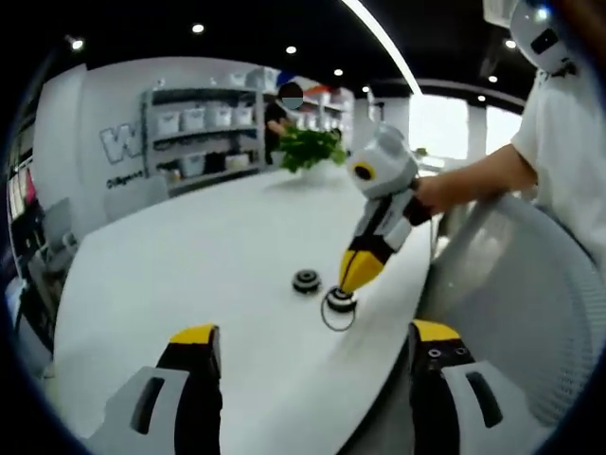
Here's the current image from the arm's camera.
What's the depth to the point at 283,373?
about 17.4 cm
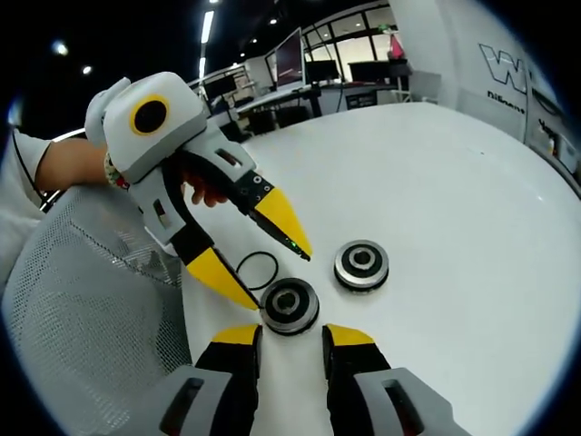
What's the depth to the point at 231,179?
about 11.6 cm
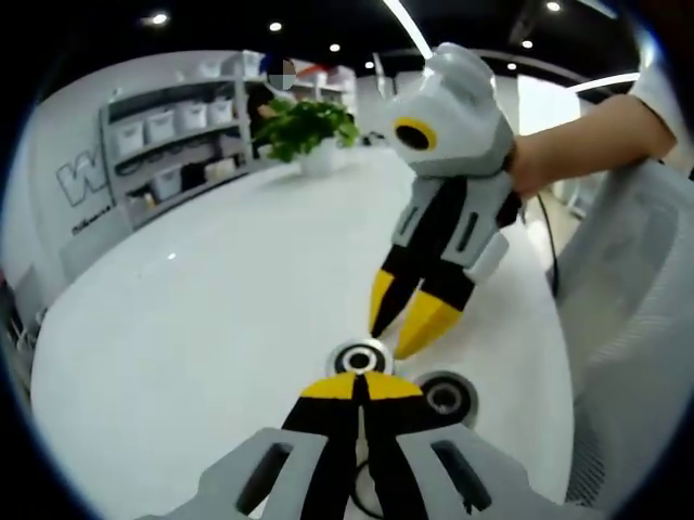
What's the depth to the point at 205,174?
about 184.0 cm
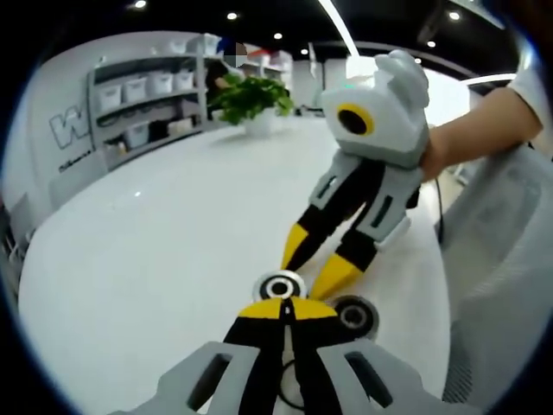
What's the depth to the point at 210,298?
about 14.1 cm
